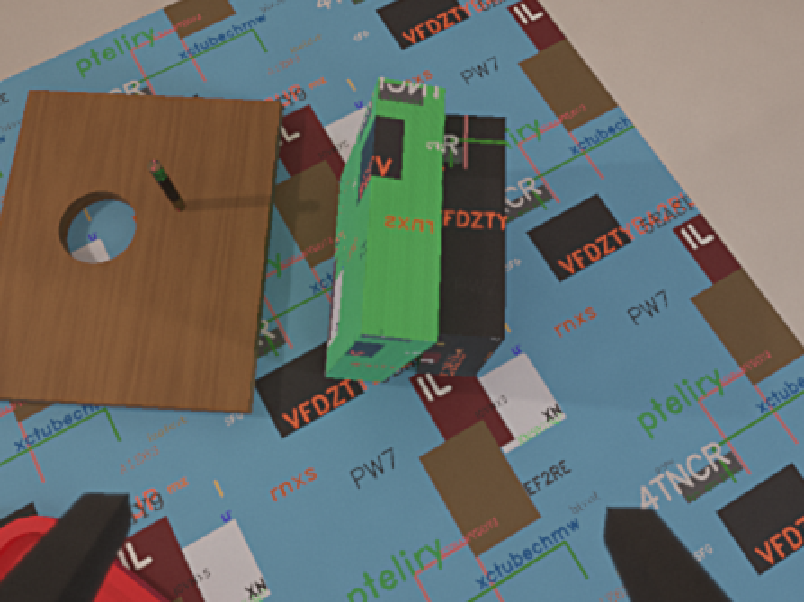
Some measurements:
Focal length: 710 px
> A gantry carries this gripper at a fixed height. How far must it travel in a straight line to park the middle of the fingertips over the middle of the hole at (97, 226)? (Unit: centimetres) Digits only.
23.5
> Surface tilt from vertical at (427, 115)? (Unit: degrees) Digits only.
79
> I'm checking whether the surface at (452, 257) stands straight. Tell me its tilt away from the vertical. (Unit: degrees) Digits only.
90
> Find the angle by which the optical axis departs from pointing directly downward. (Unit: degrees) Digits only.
16
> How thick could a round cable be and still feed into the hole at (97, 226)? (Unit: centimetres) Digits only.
4.7
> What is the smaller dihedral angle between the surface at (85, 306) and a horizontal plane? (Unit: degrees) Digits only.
0
